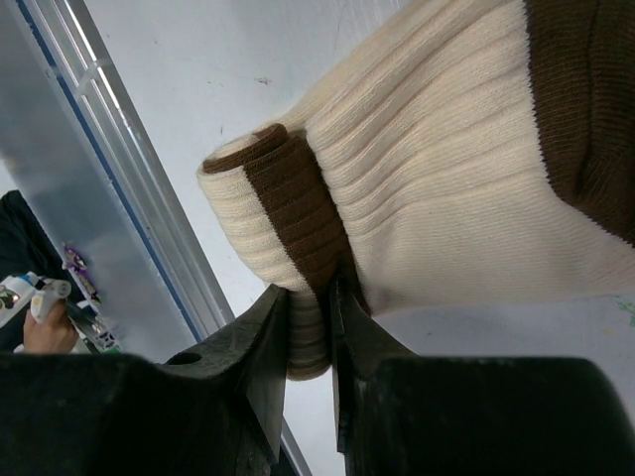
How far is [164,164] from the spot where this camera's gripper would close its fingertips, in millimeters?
129

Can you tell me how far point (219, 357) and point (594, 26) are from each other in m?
0.087

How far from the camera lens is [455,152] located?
87 millimetres

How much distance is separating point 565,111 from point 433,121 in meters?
0.027

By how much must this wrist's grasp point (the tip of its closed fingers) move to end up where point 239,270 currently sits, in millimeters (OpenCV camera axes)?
(-44, 1, 73)

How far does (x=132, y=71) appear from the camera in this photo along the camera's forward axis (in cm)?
19.8

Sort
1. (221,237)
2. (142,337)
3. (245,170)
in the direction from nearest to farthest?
1. (245,170)
2. (221,237)
3. (142,337)

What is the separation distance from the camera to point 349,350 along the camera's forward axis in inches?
3.08

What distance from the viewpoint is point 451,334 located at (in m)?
0.135

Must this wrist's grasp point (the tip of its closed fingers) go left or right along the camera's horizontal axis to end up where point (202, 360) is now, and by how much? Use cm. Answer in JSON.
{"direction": "left", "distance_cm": 1.7}

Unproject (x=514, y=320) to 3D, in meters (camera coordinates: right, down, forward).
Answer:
(0.056, 0.025, 0.115)

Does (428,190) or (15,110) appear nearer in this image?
(428,190)

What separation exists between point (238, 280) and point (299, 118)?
13.4cm

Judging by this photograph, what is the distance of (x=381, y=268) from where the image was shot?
0.425 ft

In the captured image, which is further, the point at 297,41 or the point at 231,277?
the point at 231,277

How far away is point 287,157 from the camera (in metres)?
0.115

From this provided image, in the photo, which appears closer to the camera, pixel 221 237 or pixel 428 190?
pixel 428 190

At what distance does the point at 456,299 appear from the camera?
0.395 feet

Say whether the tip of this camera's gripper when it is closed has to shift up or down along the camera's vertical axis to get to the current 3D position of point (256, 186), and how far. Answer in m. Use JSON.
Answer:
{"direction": "up", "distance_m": 0.033}

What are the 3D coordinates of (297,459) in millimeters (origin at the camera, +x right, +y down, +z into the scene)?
(-23, 181, 313)

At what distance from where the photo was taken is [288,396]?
10.34 inches

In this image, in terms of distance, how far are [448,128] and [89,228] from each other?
16.68 inches

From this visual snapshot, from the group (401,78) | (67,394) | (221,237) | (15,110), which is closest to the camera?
(67,394)

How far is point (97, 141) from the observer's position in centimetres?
26.6

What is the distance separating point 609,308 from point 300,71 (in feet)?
0.358

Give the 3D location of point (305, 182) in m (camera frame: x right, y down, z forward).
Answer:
(-0.006, -0.016, 0.119)
